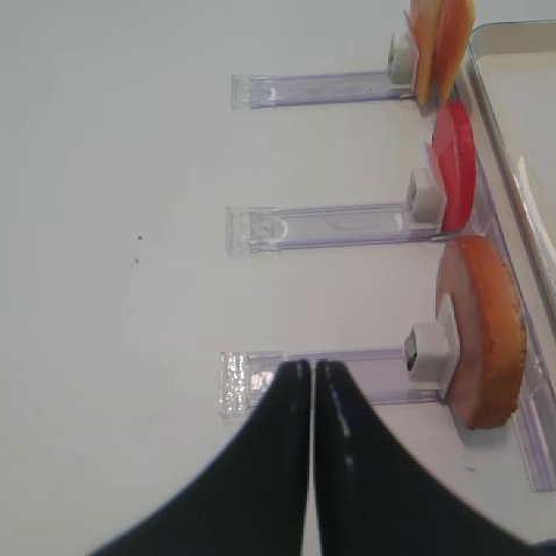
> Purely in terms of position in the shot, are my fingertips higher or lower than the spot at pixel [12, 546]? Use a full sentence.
The fingertips are higher in the shot.
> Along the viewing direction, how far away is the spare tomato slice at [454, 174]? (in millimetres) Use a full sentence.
The spare tomato slice at [454, 174] lies at roughly 354 mm from the camera.
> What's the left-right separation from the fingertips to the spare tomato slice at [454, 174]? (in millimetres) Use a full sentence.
Measured sideways from the fingers, the position of the spare tomato slice at [454, 174] is 93 mm to the right.
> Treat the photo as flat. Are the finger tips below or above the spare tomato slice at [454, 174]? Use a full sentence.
The finger tips appear below the spare tomato slice at [454, 174] in the photo.
